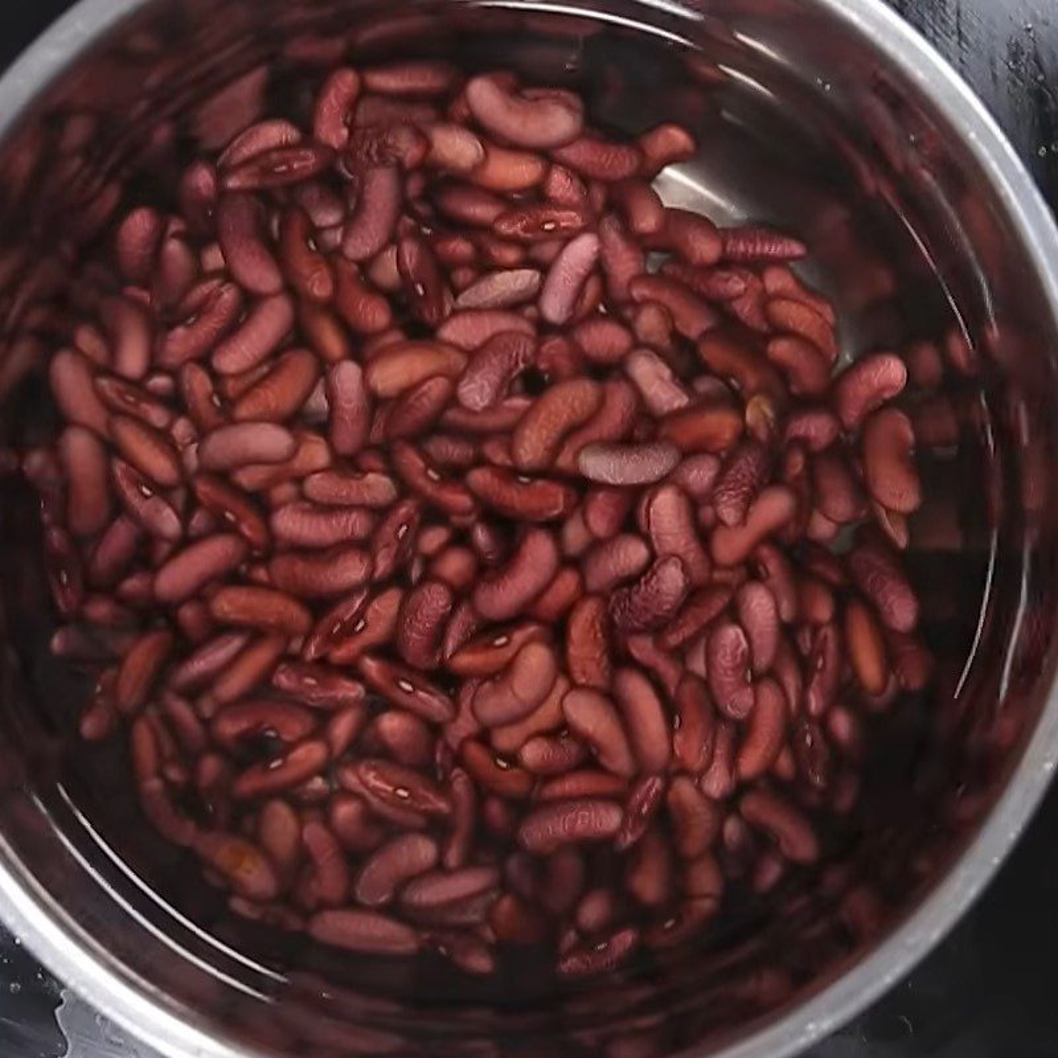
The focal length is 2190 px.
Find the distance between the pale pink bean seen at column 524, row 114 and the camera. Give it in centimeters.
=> About 34.4 cm.
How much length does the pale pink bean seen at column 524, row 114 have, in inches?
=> 0.7 in end to end.
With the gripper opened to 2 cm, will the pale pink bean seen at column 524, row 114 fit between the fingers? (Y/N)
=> Y
